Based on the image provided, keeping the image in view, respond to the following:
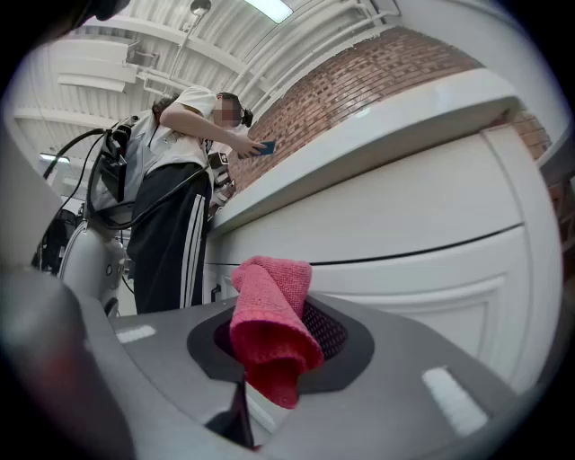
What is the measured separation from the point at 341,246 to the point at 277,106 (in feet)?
5.758

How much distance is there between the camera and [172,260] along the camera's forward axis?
0.220 meters

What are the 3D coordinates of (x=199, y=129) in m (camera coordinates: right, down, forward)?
(-0.273, -0.301, 0.324)

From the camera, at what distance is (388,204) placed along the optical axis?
11.4 cm

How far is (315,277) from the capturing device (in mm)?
161

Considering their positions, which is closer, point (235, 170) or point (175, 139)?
point (175, 139)

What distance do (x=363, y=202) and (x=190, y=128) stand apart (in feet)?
1.618

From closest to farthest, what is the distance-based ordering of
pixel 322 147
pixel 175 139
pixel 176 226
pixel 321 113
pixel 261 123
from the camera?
pixel 322 147
pixel 176 226
pixel 175 139
pixel 321 113
pixel 261 123

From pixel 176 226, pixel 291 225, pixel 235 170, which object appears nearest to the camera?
pixel 291 225

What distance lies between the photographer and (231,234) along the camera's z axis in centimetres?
36.3

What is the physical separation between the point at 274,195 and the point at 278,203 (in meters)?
0.025

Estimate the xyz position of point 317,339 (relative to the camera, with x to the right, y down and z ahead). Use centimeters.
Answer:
(2.0, 7.6, 7.5)

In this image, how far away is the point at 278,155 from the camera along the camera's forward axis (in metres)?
1.067

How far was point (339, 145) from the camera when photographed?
4.72 inches

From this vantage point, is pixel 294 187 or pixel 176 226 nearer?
pixel 294 187

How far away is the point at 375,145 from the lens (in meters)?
0.100

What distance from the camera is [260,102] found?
1.438 metres

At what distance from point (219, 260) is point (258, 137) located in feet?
5.049

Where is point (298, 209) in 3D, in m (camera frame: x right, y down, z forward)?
(0.016, -0.025, 0.199)

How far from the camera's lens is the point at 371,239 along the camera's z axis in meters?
0.123

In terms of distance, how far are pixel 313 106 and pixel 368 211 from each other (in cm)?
117.6

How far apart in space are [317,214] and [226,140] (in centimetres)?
45.4
